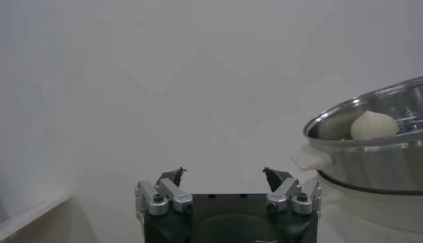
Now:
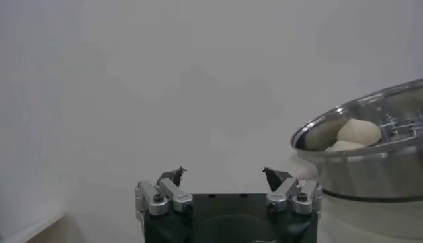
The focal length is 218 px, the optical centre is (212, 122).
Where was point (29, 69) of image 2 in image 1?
[40, 49]
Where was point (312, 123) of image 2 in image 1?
[327, 114]
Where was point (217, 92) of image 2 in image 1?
[227, 80]
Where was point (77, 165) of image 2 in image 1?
[84, 148]
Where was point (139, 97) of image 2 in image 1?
[148, 82]
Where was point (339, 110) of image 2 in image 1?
[355, 101]
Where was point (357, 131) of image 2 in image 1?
[373, 123]
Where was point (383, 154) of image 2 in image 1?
[403, 145]
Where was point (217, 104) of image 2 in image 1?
[227, 92]
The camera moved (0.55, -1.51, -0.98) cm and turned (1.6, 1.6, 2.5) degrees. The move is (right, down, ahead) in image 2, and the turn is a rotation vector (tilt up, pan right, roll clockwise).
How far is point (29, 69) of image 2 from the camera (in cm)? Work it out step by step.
Match in image 1: (40, 49)
Lens distortion: small
Corrected for the turn = (40, 49) rotated by (-1.6, -1.6, -2.5) degrees = (28, 62)
Shift in y = 62 − 69 = -7 px, too small to triangulate
Estimated depth ≈ 56.8 cm
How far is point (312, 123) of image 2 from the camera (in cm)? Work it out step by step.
Match in image 1: (327, 114)
Lens distortion: small
Corrected for the turn = (327, 114) rotated by (-1.6, -1.6, -2.5) degrees = (319, 115)
Shift in y = 115 − 123 = -8 px, too small to triangulate
Estimated depth ≈ 45.1 cm
